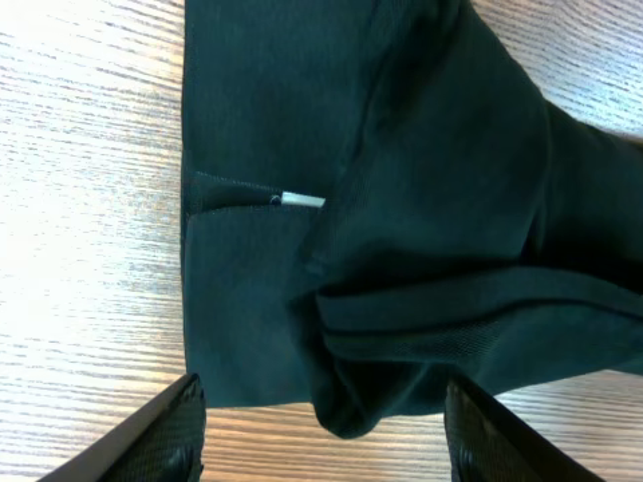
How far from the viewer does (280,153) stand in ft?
0.512

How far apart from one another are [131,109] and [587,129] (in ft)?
0.586

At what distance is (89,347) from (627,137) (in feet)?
0.845

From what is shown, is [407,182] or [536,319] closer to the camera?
[407,182]

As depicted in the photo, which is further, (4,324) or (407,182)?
(4,324)

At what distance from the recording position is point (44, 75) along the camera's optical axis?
0.144 meters

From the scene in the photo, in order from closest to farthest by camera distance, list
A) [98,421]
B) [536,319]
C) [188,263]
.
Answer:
[188,263] < [536,319] < [98,421]

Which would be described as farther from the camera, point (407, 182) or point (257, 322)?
point (257, 322)

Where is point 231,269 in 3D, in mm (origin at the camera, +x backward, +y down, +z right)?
(-173, 11, -36)

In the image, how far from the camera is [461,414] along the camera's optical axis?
0.273 ft

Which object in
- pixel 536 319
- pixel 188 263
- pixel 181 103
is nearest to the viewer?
pixel 181 103

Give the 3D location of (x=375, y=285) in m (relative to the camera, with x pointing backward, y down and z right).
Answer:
(-0.182, 0.019, 0.023)

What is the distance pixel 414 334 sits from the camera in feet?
0.605

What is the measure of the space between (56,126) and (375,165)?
113mm

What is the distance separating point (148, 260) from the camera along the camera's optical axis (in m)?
0.182

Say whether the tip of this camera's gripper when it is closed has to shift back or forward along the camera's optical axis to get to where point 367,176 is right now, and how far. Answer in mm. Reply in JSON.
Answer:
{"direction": "forward", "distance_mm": 64}

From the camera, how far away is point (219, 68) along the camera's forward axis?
0.466ft

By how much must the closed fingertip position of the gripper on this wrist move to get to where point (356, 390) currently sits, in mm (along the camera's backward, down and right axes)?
(-102, 34, 15)

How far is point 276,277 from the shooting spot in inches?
6.96

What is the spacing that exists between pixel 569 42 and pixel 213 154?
140 mm

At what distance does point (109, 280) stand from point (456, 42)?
163 millimetres

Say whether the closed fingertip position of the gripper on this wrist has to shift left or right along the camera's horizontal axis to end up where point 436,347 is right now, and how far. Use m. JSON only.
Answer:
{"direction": "right", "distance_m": 0.049}

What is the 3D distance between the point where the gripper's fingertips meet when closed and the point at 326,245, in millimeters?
82

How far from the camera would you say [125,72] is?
147 millimetres

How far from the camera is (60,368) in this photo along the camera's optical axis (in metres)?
0.203

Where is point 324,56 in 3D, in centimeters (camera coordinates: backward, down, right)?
(-14.2, -6.0, 0.1)

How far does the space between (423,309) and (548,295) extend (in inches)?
2.33
